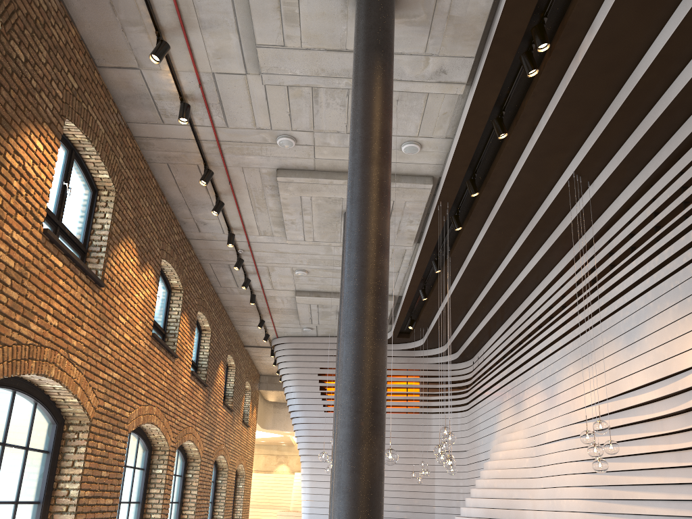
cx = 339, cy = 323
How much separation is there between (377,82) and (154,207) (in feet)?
17.4

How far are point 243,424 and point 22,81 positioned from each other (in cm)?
1571

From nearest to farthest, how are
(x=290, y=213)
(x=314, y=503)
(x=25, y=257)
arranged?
1. (x=25, y=257)
2. (x=290, y=213)
3. (x=314, y=503)

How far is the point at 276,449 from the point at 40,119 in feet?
109

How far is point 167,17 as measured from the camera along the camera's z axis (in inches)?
243

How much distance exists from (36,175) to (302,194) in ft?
14.2

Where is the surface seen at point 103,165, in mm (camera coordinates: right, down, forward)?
(-2925, -1959, 7384)

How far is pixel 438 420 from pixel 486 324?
4164 mm

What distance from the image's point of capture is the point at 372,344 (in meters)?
4.53

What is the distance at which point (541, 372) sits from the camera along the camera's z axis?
10.4 m

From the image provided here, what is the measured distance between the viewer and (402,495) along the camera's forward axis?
16310 mm

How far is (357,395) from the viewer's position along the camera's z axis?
174 inches

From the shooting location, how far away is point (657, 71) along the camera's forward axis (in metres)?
5.84

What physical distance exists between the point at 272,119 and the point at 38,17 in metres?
2.92

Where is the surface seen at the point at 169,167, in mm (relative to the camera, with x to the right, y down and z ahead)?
(-2554, -2367, 8998)

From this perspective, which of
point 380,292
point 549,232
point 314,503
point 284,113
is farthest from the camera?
point 314,503

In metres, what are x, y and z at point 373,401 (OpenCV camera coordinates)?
(0.25, 0.57, 4.42)

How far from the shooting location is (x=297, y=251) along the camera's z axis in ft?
38.7

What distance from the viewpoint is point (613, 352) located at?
772 cm

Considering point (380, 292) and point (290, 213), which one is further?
point (290, 213)

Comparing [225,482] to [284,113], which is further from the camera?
[225,482]

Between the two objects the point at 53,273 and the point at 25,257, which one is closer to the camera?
the point at 25,257

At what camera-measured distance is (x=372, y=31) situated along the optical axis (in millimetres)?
5361
